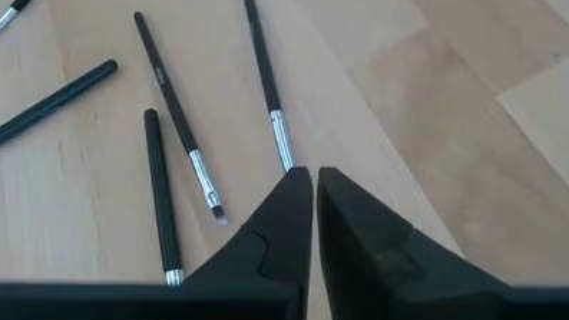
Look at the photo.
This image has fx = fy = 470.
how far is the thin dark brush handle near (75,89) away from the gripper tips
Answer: 197 mm
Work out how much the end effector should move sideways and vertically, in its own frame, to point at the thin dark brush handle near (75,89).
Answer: 123 mm left and 21 mm down
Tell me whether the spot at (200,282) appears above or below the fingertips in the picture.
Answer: below
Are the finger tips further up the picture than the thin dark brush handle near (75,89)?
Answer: no
